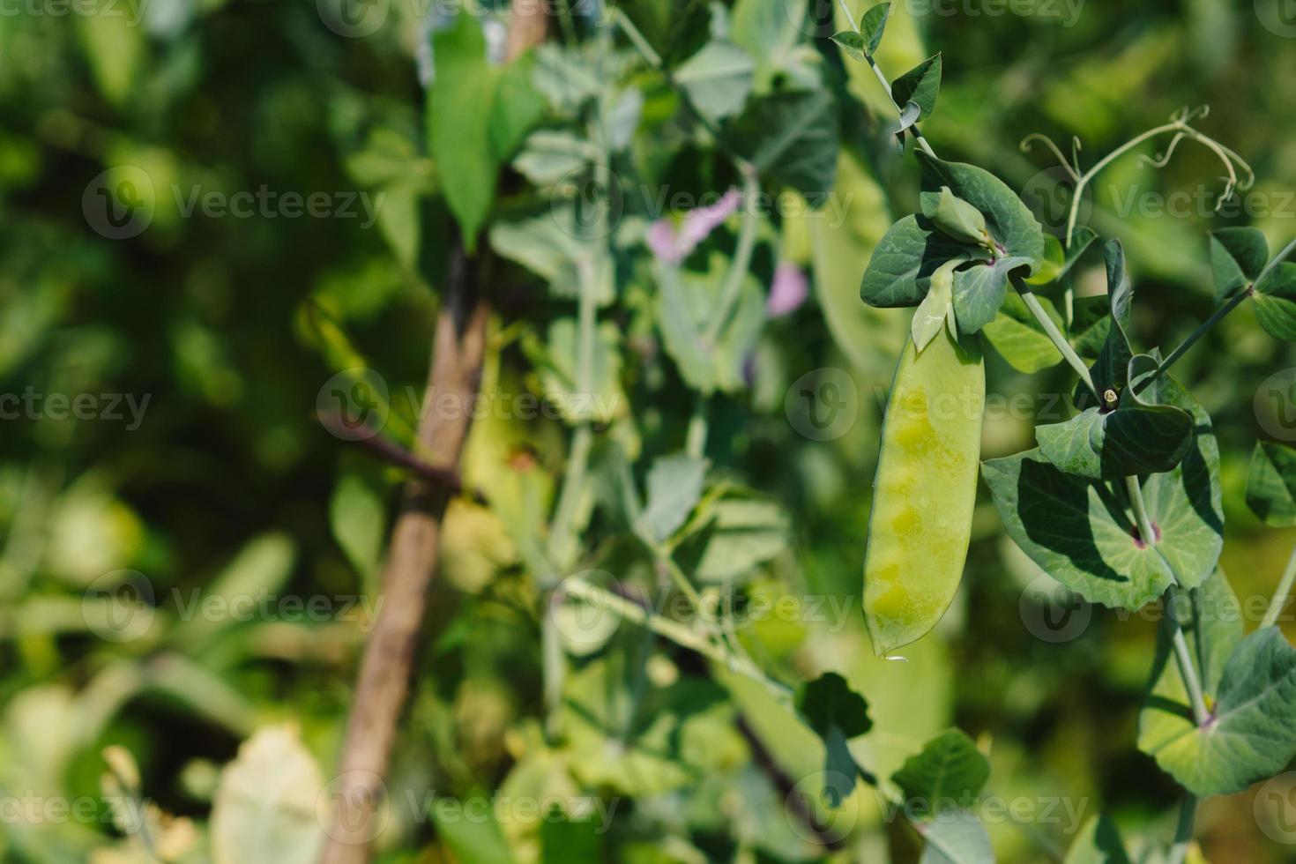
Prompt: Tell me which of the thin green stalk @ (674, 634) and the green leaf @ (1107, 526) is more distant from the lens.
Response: the thin green stalk

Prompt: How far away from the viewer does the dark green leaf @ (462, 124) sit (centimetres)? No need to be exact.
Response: ~40 centimetres

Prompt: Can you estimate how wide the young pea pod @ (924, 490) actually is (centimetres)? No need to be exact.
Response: ~2 centimetres

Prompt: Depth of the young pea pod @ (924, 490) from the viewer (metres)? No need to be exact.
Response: ~0.30 metres

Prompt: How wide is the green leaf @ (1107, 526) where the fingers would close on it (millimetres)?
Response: ~44 millimetres

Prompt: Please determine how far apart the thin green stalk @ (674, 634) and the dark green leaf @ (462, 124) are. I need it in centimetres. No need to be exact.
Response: ~14 centimetres

